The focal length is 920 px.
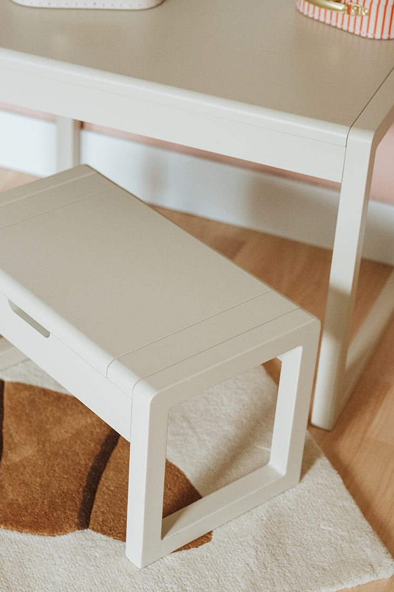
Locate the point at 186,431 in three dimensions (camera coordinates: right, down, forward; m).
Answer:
(-0.02, 0.21, 1.45)

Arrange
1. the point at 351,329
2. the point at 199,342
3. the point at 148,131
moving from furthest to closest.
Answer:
1. the point at 351,329
2. the point at 148,131
3. the point at 199,342

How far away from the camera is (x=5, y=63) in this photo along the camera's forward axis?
135cm

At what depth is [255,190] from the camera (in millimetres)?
1908

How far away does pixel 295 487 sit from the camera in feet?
4.44

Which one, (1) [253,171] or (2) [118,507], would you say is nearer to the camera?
(2) [118,507]

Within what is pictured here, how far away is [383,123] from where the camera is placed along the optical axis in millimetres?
1228

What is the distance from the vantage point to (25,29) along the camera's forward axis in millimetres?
1408

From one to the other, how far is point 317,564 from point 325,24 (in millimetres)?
823

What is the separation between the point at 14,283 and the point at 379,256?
93 cm

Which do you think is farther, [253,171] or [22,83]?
[253,171]

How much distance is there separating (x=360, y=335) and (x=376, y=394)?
0.44ft

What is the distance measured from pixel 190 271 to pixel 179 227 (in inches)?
4.3

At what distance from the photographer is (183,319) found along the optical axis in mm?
1152

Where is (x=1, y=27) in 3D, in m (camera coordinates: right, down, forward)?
(-0.30, -0.41, 1.41)

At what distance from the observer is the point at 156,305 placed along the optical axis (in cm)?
117

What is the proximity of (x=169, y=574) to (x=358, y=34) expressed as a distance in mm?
851

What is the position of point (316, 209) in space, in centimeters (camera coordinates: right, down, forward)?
(24, -18, 188)

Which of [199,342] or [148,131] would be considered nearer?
[199,342]

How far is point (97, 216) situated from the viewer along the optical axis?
1.33 meters

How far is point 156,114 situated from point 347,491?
0.62 m

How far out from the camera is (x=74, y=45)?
1376 mm

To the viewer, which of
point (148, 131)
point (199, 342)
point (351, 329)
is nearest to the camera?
point (199, 342)
